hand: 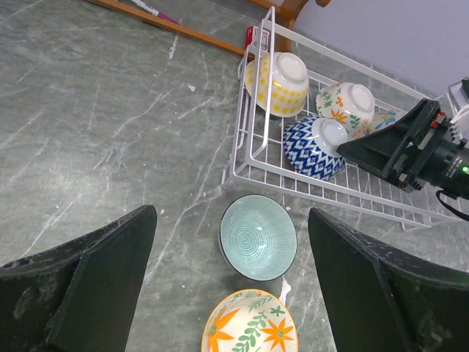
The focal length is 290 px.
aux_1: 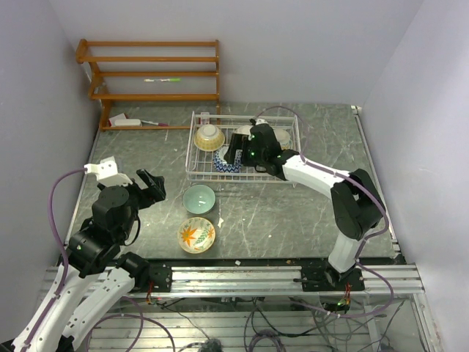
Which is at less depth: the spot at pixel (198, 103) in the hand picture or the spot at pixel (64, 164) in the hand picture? The spot at pixel (64, 164) in the hand picture is the nearer one.
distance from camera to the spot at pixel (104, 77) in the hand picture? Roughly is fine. The depth is 43cm.
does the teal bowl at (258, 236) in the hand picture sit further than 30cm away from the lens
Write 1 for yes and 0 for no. 1
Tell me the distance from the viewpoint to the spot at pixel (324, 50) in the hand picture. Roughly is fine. That's 51cm.
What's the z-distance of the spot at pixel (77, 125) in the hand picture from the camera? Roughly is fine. I'd estimate 39cm.
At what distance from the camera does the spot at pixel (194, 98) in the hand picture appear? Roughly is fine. 48cm or so.
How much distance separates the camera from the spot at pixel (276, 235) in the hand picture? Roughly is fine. I'd say 41cm.
